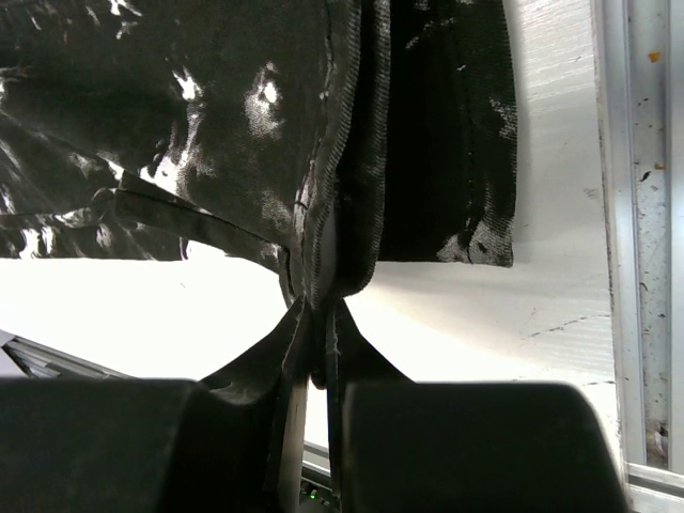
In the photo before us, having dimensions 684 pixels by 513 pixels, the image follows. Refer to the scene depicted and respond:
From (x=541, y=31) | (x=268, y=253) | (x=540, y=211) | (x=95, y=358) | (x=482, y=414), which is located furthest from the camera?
(x=95, y=358)

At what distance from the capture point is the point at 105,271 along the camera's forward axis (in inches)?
14.98

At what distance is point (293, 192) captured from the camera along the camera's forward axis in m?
0.184

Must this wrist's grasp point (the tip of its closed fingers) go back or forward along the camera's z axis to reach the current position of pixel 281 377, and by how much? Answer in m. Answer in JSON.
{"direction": "back", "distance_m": 0.068}

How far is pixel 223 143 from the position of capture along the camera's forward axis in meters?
0.190

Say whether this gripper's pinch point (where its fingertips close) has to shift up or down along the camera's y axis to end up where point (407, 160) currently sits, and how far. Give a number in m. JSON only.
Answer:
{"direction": "up", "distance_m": 0.053}

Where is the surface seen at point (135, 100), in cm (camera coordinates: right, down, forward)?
(-10.2, -8.0, 20.5)

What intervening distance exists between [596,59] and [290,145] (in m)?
0.110

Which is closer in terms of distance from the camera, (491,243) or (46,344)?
(491,243)

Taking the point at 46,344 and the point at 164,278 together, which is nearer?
the point at 164,278

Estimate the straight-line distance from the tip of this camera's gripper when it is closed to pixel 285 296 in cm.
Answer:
7.8

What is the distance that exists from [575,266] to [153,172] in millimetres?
192

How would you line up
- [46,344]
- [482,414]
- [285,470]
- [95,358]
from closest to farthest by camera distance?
[482,414] → [285,470] → [95,358] → [46,344]

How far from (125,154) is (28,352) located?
897 millimetres

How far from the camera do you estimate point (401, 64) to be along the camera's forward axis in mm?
135

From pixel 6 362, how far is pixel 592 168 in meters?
1.185

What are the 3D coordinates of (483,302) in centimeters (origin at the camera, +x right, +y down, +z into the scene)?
(5.9, 1.7, 17.5)

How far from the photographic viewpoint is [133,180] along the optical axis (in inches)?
9.42

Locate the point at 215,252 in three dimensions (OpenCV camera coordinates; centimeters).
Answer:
(-8.0, -0.6, 26.3)

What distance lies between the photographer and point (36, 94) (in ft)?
0.714

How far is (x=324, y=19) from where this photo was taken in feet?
0.430

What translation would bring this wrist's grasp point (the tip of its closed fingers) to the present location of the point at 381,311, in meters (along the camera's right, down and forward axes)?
(0.026, 0.008, 0.062)

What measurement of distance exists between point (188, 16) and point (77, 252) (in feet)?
0.884

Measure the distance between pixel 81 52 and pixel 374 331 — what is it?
0.204m

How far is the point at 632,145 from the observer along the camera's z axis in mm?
129

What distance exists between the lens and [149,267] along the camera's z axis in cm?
32.7

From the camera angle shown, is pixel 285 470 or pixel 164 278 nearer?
pixel 285 470
